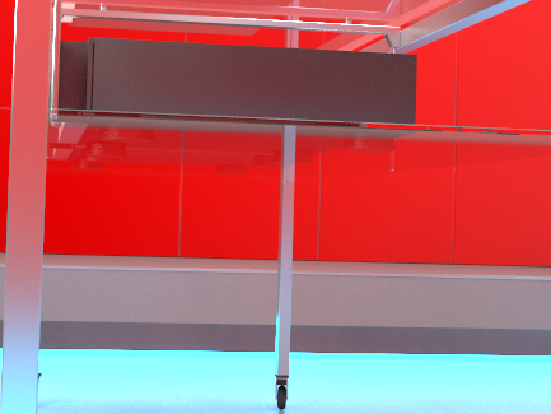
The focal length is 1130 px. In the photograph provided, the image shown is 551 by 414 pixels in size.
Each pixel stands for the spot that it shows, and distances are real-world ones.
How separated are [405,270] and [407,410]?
3.65 feet

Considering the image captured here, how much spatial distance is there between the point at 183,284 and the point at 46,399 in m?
0.81

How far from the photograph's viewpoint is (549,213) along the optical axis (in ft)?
13.9

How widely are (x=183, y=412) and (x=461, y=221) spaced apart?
2074mm

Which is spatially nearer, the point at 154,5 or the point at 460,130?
the point at 460,130

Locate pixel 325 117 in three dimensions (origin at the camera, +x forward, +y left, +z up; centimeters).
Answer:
(113, -5, 9)

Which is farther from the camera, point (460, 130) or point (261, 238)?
point (261, 238)

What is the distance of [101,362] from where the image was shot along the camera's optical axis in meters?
3.01

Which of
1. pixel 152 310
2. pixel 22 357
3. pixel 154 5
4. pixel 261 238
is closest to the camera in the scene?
pixel 22 357

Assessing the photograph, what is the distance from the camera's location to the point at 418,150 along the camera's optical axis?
45.8 inches

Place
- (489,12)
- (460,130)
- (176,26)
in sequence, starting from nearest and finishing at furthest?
(460,130)
(489,12)
(176,26)

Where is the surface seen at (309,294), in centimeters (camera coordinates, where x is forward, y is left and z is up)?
(322, -10, -25)

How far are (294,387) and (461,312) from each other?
2.60 feet

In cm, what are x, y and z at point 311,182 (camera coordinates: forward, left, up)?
(404, -13, 9)

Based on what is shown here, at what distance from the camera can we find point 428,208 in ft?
13.6

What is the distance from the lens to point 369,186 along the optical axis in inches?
161

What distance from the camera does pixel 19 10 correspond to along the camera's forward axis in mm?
762

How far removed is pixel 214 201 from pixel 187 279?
2.80 ft

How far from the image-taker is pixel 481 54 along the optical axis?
4177 millimetres

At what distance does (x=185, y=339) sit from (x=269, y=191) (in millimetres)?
838

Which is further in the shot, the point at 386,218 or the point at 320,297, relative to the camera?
the point at 386,218

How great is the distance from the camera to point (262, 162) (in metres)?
1.50

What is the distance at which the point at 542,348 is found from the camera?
3577mm
